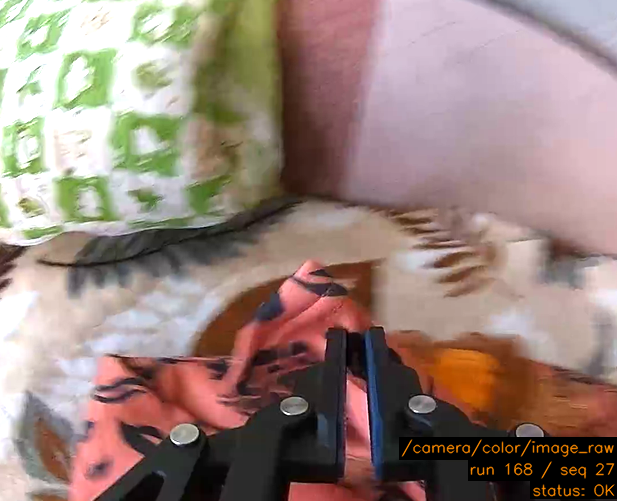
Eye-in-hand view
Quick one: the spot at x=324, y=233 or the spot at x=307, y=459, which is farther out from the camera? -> The spot at x=324, y=233
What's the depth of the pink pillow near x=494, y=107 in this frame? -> 11.3 inches
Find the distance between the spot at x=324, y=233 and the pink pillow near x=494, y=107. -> 8.2 inches
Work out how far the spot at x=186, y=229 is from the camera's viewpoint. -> 10.6 inches
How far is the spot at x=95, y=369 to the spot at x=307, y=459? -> 8.0 inches
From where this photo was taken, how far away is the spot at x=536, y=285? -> 11.4 inches
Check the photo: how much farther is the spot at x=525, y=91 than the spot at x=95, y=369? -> 3.2 inches
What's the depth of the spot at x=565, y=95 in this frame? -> 10.9 inches
